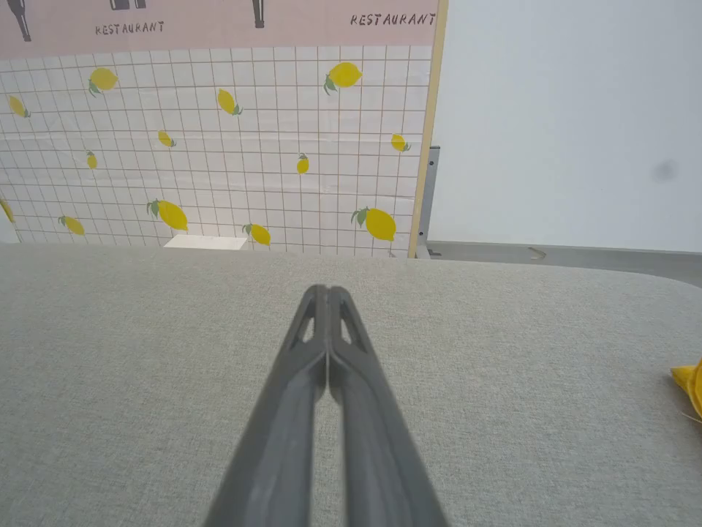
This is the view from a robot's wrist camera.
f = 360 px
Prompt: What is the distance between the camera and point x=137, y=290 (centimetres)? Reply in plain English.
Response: Measured from the camera, point x=137, y=290 is 37.2 cm away.

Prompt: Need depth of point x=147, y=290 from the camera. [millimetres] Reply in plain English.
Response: Point x=147, y=290 sits 373 mm from the camera.

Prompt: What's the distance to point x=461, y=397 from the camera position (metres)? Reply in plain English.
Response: The distance between the lens and point x=461, y=397 is 0.269 m.

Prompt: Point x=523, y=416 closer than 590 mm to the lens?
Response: yes

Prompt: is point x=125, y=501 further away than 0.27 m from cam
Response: no

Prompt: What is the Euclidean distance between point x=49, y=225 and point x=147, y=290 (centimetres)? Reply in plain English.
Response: The vector from point x=49, y=225 to point x=147, y=290 has a length of 99.5 cm.

